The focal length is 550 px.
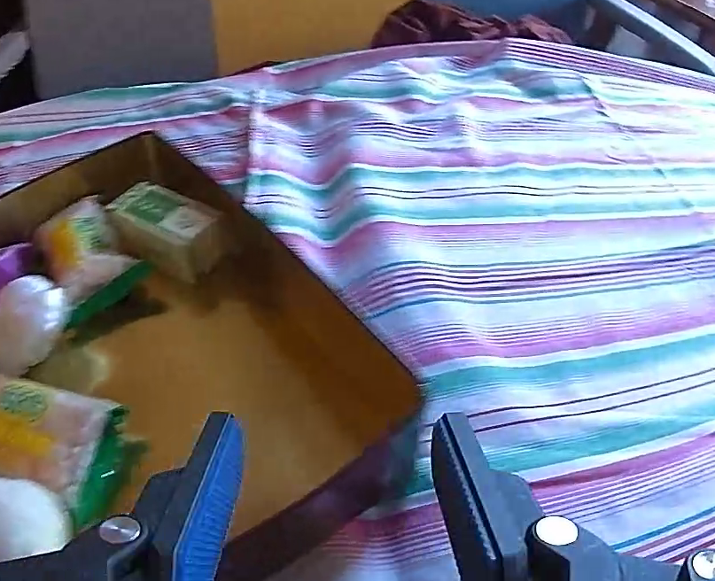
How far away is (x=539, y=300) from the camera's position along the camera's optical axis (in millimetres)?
302

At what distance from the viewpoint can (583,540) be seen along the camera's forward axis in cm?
7.1

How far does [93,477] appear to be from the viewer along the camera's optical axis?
0.203 m

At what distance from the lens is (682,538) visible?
19.4 cm

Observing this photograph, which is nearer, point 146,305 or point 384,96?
point 146,305

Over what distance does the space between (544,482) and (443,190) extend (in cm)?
22.0

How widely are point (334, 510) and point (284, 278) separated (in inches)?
4.67

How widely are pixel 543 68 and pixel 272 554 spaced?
53.7 centimetres

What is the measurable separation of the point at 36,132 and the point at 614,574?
565mm

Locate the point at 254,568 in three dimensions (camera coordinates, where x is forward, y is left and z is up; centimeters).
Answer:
(17.6, 3.6, -10.0)

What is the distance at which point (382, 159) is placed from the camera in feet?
1.309

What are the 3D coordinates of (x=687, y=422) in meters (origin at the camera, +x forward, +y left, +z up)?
(0.239, -0.171, -0.068)

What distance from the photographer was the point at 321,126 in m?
0.441

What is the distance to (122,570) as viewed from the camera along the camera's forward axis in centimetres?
6.6

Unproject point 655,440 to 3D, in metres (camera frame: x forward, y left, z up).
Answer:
(0.233, -0.147, -0.074)

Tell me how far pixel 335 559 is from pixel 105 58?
99.6 cm

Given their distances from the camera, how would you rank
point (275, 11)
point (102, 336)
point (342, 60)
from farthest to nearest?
point (275, 11)
point (342, 60)
point (102, 336)

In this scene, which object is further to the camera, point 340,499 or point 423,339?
point 423,339

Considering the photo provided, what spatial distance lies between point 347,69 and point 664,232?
0.368 m

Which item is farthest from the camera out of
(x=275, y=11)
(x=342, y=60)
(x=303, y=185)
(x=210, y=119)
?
(x=275, y=11)

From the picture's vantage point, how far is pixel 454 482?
0.302 ft

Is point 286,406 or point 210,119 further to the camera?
point 210,119

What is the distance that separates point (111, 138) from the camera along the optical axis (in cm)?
44.2
